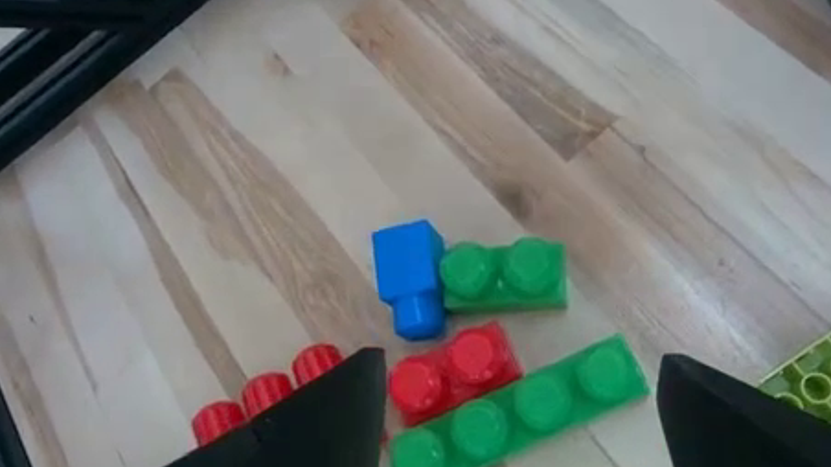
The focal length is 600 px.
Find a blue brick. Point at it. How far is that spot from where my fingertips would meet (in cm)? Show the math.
Where the fingertips would meet: pixel (527, 376), depth ≈ 10.9 cm
Blue brick: pixel (407, 243), depth ≈ 31.1 cm
Ahead = object depth - fingertip depth = 31.1 - 10.9 = 20.2 cm
Right of the fingertips ≈ -4.3 cm
Down from the fingertips ≈ -3.4 cm
Distance = √(ahead² + right² + down²) = √(20.2² + (-4.3)² + (-3.4)²) = 20.9 cm
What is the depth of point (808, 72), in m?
0.32
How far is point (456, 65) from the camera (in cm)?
37.7
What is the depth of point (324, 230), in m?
0.36
